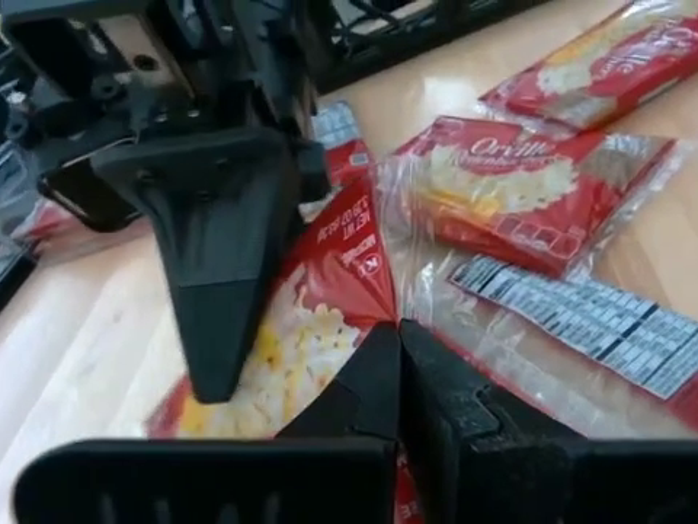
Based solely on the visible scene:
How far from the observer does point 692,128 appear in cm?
24.1

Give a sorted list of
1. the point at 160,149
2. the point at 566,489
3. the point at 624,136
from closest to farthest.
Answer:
the point at 566,489
the point at 160,149
the point at 624,136

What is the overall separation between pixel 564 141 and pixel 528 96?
6.6 centimetres

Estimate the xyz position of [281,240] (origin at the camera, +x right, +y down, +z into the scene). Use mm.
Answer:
(-22, -7, 154)

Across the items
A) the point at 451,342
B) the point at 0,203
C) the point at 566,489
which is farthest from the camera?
the point at 0,203

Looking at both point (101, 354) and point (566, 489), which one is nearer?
point (566, 489)

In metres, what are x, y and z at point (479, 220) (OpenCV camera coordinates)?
(0.067, -0.021, 0.241)

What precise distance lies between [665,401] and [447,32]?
404 millimetres

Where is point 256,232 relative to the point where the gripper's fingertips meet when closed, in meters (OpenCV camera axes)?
(-0.040, -0.029, 0.031)

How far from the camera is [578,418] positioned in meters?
0.15

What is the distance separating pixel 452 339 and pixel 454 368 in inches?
5.02

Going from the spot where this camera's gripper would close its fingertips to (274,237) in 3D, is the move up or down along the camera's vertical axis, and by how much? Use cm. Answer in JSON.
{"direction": "up", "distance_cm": 2.8}

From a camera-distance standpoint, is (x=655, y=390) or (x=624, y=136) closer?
(x=655, y=390)

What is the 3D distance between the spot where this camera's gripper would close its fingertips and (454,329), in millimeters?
102

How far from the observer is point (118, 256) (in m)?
0.45

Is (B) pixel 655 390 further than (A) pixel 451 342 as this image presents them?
No

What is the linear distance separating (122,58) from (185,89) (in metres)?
0.02

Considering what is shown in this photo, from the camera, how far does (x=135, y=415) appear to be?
0.926ft

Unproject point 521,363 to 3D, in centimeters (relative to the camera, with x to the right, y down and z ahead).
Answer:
(6.6, 3.9, 17.8)

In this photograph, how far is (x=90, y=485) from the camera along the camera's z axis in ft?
0.12

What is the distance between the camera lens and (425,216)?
0.27 m

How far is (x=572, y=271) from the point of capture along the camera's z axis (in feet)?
0.66

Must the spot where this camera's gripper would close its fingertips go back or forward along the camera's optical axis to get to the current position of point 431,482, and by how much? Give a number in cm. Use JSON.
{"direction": "back", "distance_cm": 3.1}

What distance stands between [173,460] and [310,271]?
11.5cm

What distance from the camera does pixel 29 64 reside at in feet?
0.42

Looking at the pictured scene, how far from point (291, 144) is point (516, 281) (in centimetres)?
11.5

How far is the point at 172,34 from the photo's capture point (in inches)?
4.93
